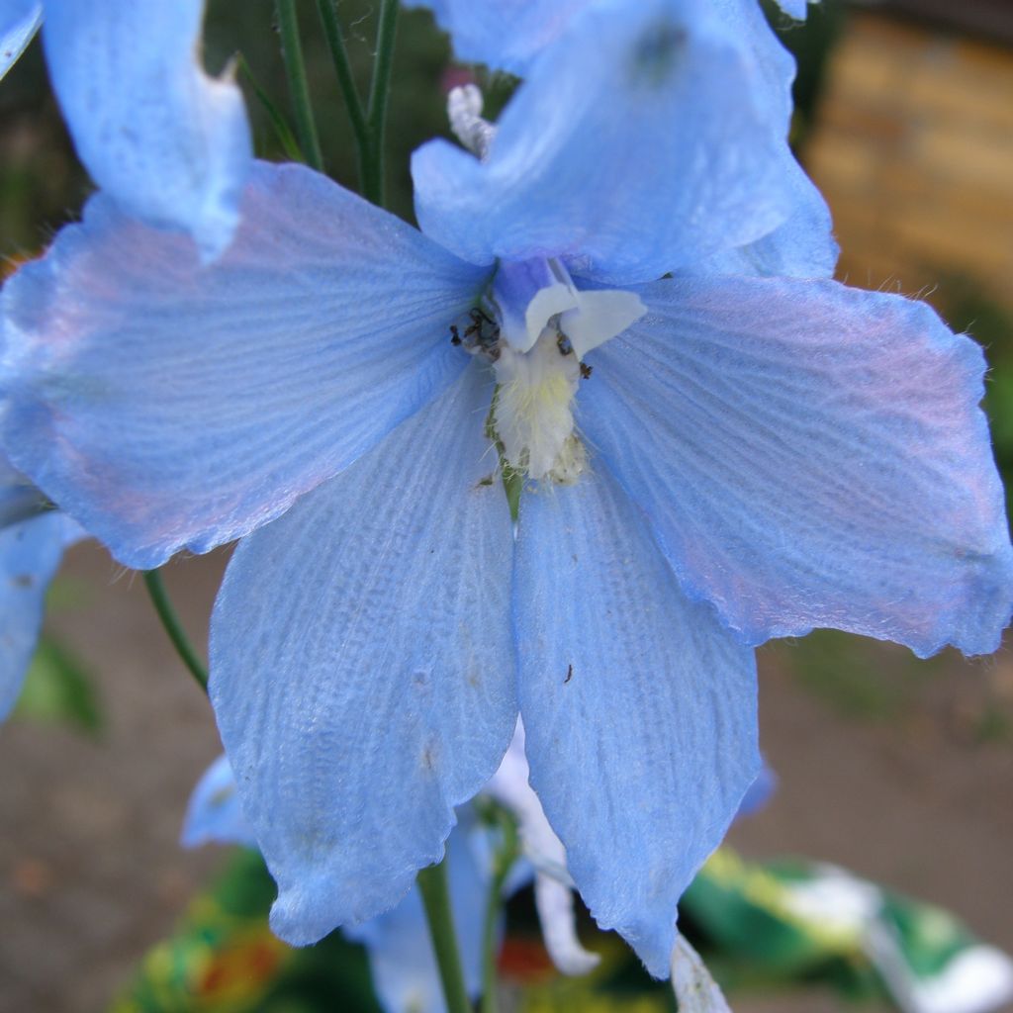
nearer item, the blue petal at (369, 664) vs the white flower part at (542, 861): The blue petal.
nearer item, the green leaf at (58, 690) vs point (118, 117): Point (118, 117).
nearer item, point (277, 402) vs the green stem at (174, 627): Point (277, 402).
